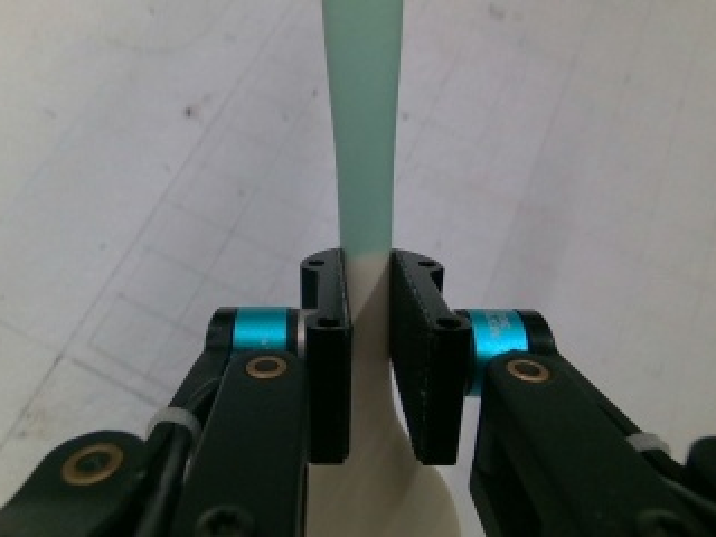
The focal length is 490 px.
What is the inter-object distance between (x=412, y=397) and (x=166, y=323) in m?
0.110

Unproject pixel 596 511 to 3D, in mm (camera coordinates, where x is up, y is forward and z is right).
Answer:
(-23, 47, 22)

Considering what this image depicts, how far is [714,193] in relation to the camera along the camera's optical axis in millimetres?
204

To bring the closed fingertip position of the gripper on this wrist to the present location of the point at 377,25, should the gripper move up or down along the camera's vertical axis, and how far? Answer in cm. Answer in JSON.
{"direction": "up", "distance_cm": 4.9}

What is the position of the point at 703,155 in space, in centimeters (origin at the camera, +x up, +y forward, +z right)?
(4.6, 21.0, 14.1)

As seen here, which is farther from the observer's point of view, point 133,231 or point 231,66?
point 231,66

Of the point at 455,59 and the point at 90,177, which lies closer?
the point at 90,177

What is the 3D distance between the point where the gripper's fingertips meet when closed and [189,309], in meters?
0.081

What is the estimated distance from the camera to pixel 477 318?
8.3 centimetres

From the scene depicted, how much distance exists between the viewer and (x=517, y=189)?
0.196 meters

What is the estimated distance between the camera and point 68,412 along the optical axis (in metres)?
0.152

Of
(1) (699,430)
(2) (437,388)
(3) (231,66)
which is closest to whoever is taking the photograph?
(2) (437,388)

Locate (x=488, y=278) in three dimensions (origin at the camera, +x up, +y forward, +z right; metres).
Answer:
(-0.004, 0.182, 0.047)

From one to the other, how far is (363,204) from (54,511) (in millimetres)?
69

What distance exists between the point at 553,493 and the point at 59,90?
224 millimetres

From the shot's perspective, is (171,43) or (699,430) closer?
(699,430)

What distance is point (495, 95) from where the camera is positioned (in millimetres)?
210

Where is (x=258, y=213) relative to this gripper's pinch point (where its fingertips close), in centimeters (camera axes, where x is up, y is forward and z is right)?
(2.8, 6.8, -3.9)

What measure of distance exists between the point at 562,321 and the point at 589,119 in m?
0.090

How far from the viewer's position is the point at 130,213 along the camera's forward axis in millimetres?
177

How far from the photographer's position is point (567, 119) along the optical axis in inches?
8.25

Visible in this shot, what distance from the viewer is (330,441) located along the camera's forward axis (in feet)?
0.258

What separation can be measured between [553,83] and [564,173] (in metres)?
0.044

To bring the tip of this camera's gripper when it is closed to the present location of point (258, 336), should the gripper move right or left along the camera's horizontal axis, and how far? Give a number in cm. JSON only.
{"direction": "left", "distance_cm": 1.7}

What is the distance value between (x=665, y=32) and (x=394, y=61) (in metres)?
0.207

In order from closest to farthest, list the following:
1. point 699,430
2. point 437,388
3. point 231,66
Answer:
point 437,388 → point 699,430 → point 231,66

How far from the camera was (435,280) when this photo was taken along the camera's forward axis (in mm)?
99
